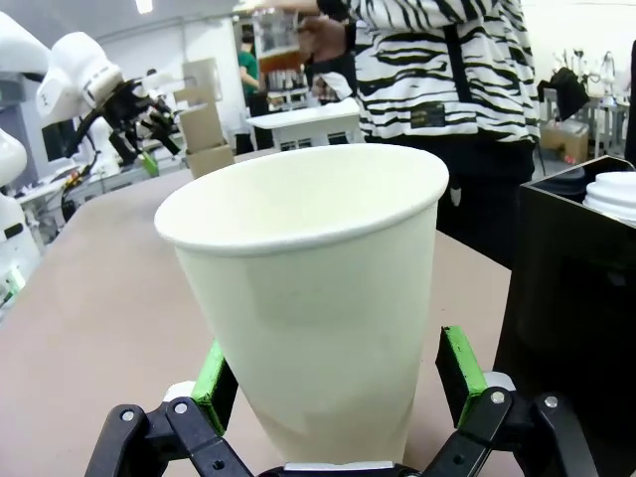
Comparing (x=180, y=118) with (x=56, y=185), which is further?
(x=56, y=185)

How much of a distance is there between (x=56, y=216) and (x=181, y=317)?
231.0cm

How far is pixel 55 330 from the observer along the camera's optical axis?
0.334m

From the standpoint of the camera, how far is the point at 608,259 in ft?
0.345

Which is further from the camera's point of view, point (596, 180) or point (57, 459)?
point (57, 459)

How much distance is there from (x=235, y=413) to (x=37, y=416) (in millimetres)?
188

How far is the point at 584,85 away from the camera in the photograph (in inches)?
131.97

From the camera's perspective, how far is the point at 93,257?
0.510 meters

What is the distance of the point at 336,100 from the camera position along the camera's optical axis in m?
3.217

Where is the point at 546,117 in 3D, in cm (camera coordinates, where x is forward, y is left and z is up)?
(391.1, -302.1, 170.5)

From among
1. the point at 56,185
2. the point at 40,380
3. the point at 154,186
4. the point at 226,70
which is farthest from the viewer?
the point at 226,70

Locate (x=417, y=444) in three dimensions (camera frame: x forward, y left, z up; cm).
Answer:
(18.2, -5.8, -11.5)

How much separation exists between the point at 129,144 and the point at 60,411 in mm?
472

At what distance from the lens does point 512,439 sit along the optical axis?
8.3 cm

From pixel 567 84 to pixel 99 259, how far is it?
4.714m

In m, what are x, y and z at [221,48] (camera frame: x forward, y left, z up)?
(5.216, 1.602, 3.277)

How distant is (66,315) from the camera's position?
36.2 centimetres

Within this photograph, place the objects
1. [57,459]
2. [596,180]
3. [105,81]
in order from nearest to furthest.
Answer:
[596,180]
[57,459]
[105,81]

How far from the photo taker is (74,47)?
1.596ft

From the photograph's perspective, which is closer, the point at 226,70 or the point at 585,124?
the point at 585,124

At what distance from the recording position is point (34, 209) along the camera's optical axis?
6.086 feet

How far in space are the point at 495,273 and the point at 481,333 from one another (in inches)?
3.54

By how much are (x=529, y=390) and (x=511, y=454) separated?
0.133ft
